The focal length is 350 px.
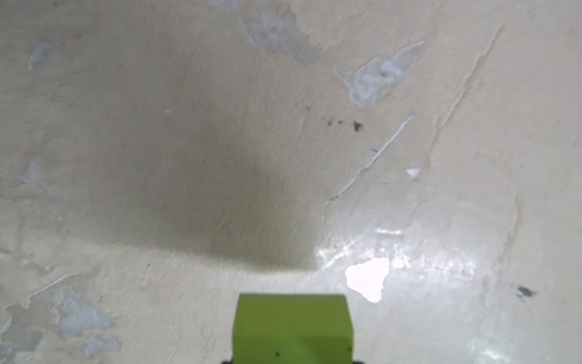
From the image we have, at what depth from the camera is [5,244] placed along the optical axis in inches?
5.07

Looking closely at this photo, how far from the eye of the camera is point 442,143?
0.407 ft

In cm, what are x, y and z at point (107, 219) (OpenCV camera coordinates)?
(-6.5, 1.2, 12.7)

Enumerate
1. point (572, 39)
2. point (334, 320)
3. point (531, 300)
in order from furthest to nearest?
point (531, 300) → point (572, 39) → point (334, 320)

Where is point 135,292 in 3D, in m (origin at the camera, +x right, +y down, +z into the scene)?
(-0.058, 0.038, 0.137)

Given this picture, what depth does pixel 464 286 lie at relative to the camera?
14.2 centimetres

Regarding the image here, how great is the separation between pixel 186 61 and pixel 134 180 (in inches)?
1.69

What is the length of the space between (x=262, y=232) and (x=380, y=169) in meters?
0.05

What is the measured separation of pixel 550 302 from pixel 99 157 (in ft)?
0.59

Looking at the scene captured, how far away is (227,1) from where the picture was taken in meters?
0.11

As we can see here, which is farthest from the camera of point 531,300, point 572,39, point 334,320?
point 531,300

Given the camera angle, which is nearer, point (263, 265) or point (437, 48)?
point (437, 48)

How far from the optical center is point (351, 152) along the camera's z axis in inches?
4.87

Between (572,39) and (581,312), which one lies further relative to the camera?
(581,312)

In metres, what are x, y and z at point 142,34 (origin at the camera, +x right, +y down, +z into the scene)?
(-0.047, -0.044, 0.109)

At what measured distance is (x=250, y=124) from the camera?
0.12 m

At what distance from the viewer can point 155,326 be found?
0.14 metres

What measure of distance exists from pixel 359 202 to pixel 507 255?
6.3 centimetres

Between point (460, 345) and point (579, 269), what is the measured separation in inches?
2.15

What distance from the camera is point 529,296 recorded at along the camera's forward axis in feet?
0.48

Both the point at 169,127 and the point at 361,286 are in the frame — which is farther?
the point at 361,286

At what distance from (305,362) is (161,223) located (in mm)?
69

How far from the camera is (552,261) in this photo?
141mm
